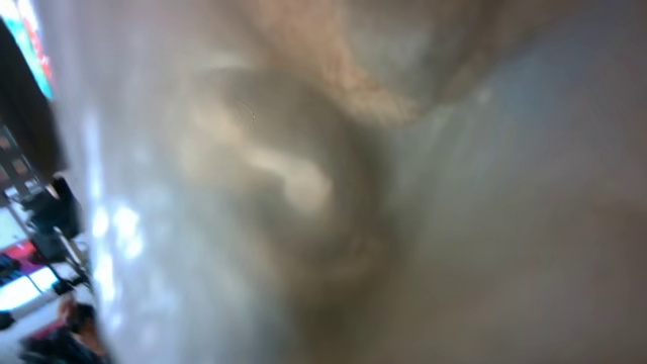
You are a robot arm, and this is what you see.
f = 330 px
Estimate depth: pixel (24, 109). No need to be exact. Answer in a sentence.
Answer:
The depth is 38 cm.
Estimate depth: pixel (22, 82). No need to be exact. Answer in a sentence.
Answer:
The depth is 38 cm.
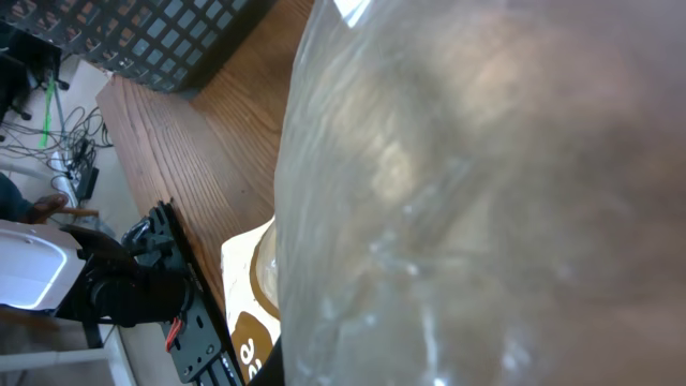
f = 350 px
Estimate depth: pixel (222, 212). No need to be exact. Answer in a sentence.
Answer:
The depth is 48 cm.
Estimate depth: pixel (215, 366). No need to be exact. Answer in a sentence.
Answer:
The depth is 39 cm.
